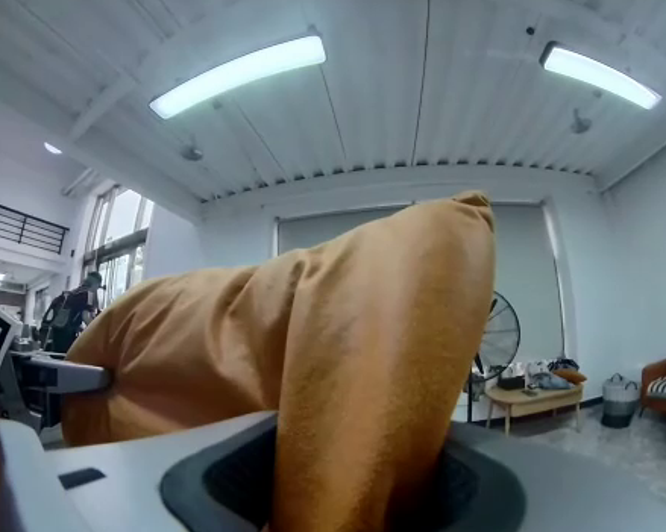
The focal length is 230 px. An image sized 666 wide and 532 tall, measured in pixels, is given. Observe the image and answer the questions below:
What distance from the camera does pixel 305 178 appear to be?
285.5cm

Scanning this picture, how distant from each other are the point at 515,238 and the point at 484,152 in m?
1.10

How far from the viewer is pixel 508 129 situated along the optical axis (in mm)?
1827

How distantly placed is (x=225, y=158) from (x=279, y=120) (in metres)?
0.81

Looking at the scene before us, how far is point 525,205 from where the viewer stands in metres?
2.48

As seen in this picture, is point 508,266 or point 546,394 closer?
point 546,394

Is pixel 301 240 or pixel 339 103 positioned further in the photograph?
pixel 301 240

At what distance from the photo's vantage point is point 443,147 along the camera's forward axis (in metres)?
2.25

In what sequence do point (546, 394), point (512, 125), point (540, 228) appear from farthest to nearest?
point (540, 228) > point (512, 125) > point (546, 394)

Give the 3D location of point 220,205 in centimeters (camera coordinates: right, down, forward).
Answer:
(-159.7, -90.1, 313.5)

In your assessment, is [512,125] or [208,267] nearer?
[512,125]

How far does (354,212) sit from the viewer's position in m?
2.92

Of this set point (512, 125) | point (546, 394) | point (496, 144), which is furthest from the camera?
point (496, 144)

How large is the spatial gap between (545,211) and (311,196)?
120.41 inches

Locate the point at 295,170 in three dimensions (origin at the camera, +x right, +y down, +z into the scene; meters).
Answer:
(-0.447, -1.140, 2.674)

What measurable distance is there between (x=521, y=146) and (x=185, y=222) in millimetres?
4612

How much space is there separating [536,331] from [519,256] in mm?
915

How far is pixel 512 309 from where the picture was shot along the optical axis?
4.664 ft

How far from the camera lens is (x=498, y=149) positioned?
2.13 meters

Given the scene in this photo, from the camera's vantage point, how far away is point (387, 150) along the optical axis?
2.38 m

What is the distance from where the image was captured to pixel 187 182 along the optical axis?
2641 millimetres

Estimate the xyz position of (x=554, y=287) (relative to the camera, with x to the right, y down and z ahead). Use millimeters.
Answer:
(2706, 151, 2130)

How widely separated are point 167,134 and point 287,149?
119.3cm
